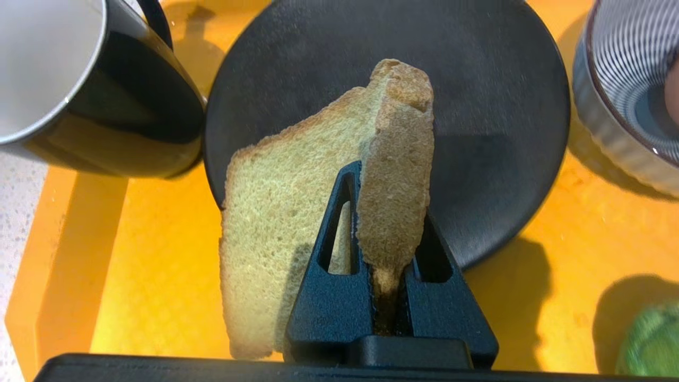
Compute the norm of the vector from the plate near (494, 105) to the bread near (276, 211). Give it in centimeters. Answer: 12.4
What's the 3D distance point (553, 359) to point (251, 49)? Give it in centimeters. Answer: 23.4
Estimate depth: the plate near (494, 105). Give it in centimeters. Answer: 17.7
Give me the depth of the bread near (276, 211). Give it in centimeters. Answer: 13.6
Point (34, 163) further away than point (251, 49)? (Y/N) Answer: Y.
